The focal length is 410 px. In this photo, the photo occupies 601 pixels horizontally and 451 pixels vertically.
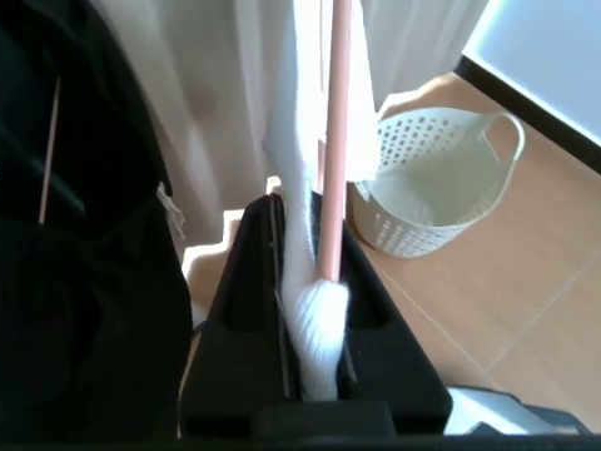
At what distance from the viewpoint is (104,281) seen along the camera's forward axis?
0.35 meters

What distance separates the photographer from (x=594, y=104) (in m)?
1.37

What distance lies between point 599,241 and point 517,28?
73.9 cm

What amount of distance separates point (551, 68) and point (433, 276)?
784 mm

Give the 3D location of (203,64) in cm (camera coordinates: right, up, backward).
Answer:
(-18.7, 30.8, -76.0)

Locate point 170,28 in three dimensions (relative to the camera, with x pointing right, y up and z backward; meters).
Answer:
(-0.213, 0.323, -0.644)

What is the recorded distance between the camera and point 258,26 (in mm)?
777

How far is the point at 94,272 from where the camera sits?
33.2cm

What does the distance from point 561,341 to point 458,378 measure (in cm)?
33.0

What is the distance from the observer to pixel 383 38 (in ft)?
3.78

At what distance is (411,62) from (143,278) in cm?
125.4

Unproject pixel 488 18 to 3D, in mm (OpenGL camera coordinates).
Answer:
(636, 706, -1442)

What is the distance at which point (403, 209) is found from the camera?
1406 millimetres

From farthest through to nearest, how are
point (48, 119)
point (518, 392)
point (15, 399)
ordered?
point (518, 392), point (48, 119), point (15, 399)

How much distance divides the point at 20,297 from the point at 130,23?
0.49 metres

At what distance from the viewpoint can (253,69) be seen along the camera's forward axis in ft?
2.85

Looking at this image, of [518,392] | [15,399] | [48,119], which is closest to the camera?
[15,399]

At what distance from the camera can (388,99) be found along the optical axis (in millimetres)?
1603

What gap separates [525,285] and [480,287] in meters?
0.14

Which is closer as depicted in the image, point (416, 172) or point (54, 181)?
point (54, 181)

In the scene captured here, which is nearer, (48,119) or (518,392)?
(48,119)

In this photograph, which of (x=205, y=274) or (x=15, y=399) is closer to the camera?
(x=15, y=399)

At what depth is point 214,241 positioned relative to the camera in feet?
4.49
